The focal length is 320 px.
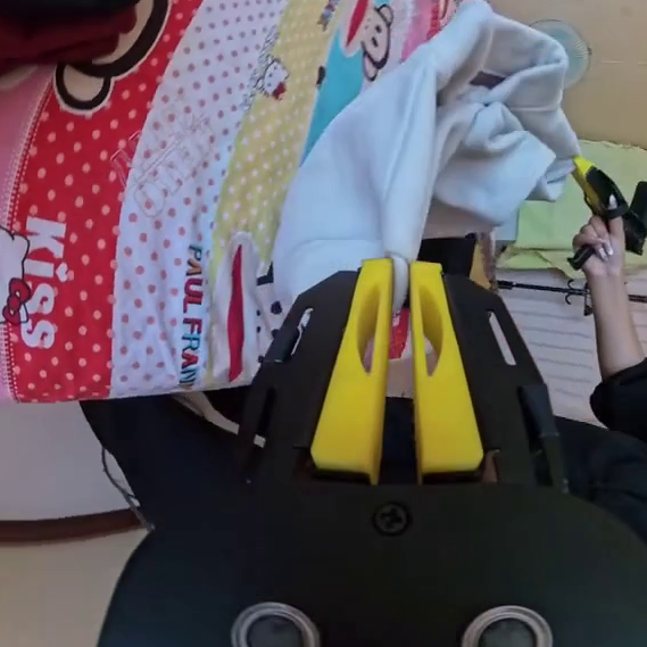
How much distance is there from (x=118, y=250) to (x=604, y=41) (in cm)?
216.7

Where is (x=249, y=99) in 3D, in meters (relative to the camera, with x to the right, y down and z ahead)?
(-0.110, -0.273, 0.344)

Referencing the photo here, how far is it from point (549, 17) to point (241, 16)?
5.628 ft

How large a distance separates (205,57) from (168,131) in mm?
101

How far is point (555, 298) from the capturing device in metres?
2.22

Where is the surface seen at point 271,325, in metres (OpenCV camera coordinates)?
(-0.073, 0.004, 0.454)

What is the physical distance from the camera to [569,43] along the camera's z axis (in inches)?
29.34

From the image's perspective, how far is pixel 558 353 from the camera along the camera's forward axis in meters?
2.25

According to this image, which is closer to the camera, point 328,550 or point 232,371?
point 328,550

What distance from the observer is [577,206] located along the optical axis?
1722 millimetres

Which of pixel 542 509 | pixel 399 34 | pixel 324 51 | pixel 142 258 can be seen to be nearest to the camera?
pixel 542 509

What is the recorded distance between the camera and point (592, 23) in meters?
0.70

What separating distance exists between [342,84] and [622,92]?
2121 millimetres

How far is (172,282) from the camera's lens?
33.9cm

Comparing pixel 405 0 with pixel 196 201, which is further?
pixel 405 0

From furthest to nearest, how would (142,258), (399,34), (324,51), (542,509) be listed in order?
1. (399,34)
2. (324,51)
3. (142,258)
4. (542,509)

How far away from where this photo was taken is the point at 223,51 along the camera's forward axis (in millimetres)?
292

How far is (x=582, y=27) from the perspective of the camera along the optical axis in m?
0.76

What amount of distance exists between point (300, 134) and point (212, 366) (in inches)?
13.46

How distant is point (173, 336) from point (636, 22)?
84.35 inches

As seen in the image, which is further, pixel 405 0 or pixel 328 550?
pixel 405 0

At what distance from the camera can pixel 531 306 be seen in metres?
2.37

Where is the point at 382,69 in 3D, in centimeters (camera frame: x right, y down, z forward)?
(9.6, -52.3, 52.3)
